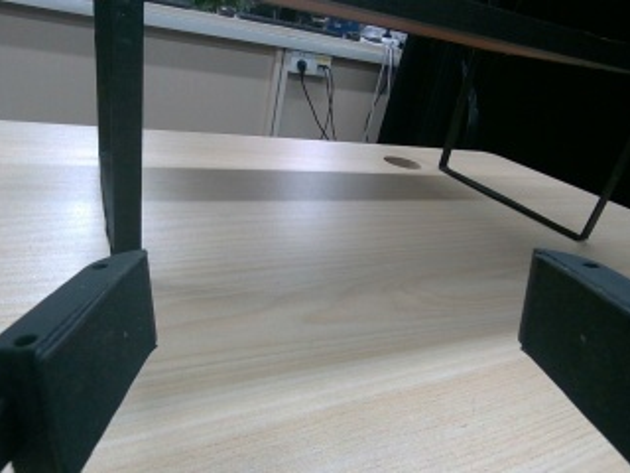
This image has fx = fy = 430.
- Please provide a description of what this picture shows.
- Two dark gripper fingers are held open above a light wood-grain tabletop, on which a black metal frame supports a raised shelf, with a partition and electrical cables in the background.
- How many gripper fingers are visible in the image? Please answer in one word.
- Two
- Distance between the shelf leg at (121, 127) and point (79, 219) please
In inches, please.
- The direct distance between the shelf leg at (121, 127) and point (79, 219) works out to 5.9 inches.
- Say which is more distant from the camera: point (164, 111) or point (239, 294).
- Comparing point (239, 294) and point (164, 111), the more distant object is point (164, 111).
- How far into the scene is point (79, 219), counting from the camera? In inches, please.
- Along the camera's viewing axis, point (79, 219) is 12.7 inches out.
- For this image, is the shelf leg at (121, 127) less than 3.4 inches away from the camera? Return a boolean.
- False
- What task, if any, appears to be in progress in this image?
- No clear task; the gripper is empty
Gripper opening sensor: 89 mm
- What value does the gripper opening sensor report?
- 89 mm
